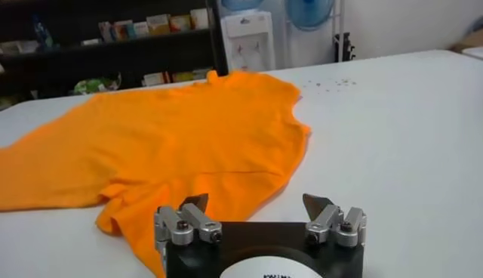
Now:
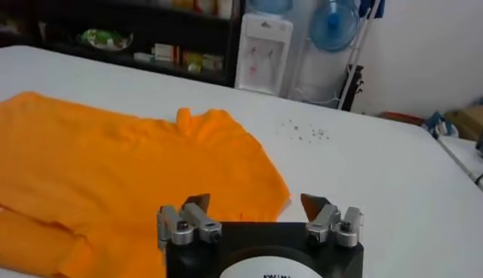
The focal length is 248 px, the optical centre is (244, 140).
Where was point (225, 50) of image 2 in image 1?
[212, 59]
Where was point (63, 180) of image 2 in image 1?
[113, 186]
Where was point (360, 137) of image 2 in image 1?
[384, 73]
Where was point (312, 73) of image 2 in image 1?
[302, 55]
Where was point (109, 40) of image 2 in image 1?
[100, 85]
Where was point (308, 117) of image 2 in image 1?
[324, 74]
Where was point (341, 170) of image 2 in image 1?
[383, 102]
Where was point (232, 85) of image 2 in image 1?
hidden
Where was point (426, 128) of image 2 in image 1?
hidden
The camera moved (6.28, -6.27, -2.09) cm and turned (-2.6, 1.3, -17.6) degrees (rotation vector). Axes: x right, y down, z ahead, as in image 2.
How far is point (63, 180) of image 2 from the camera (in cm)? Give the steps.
Match in image 1: (113, 186)
Lens distortion: small
Without the rotation = (113, 186) rotated by (2.6, -1.3, 17.6) degrees = (100, 132)
Disparity in y = 132 − 180 = -48 px
Pixels from centre = 132 − 140 = -8 px
Depth = (focal length × move down − pixels from centre × move ahead) ÷ disparity = (248 × (-6.27) − (-8) × (-2.09)) ÷ (-48) = (-1554.96 − 16.72) ÷ (-48) = -1571.68 ÷ (-48) = 32.7 cm
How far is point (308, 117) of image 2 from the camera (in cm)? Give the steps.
Match in image 1: (324, 74)
Lens distortion: small
Without the rotation = (324, 74) rotated by (2.6, -1.3, 17.6) degrees = (337, 89)
Disparity in x = 337 − 308 = 29 px
Pixels from centre = 337 − 244 = 93 px
Depth = (focal length × move right − pixels from centre × move ahead) ÷ disparity = (248 × 6.28 − 93 × (-2.09)) ÷ 29 = (1557.44 − (-194.37)) ÷ 29 = 1751.81 ÷ 29 = 60.4 cm
